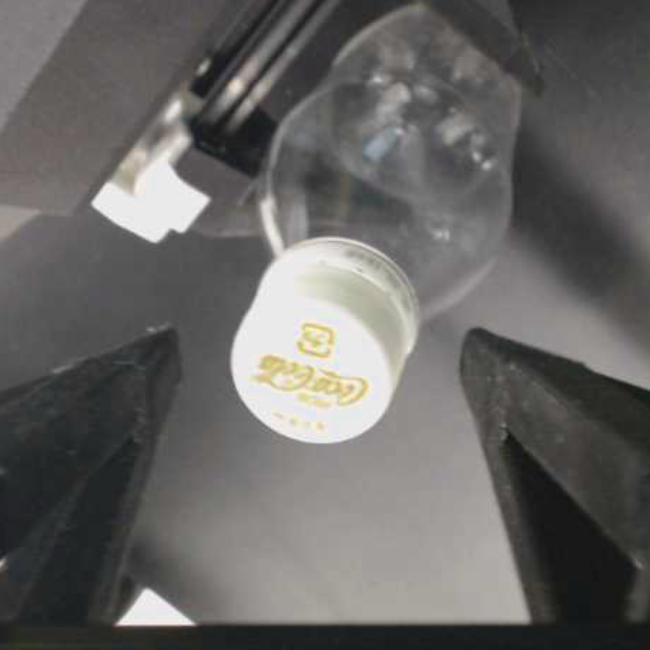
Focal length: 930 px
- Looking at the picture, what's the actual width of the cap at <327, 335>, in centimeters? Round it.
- I'd say 3 centimeters.
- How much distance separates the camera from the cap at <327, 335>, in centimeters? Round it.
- Close to 17 centimeters.
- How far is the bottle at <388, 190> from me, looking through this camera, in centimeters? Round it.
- Somewhere near 22 centimeters.
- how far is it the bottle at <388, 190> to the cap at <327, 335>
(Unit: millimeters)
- My estimate is 63 millimeters.
